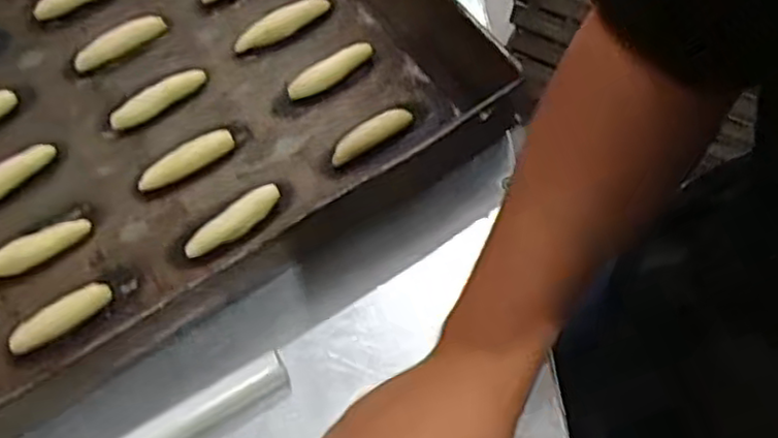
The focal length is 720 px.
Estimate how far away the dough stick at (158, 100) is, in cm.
51.7
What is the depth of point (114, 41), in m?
0.537
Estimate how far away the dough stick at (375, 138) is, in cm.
50.2
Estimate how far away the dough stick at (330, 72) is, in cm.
52.1
